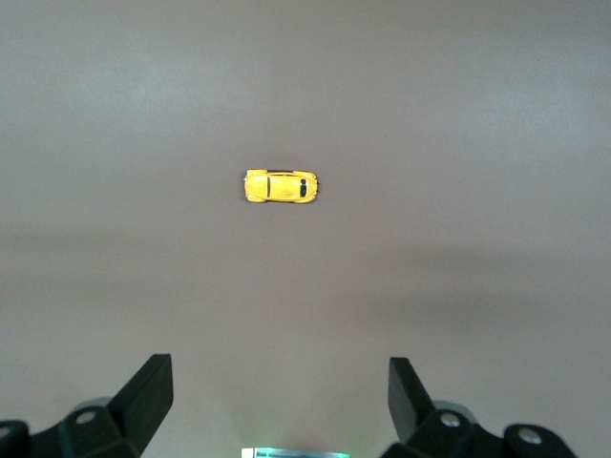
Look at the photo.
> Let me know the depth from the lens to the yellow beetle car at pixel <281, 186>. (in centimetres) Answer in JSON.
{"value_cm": 52.2}
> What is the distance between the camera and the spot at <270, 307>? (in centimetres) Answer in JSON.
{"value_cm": 60.0}
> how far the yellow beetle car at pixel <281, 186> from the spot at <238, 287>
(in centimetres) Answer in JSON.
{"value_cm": 18.5}
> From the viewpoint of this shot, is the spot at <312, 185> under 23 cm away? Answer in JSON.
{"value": false}
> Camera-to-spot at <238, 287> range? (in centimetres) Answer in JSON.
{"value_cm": 59.3}
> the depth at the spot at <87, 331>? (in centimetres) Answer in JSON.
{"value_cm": 61.5}
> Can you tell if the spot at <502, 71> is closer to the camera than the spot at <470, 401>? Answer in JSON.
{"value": true}
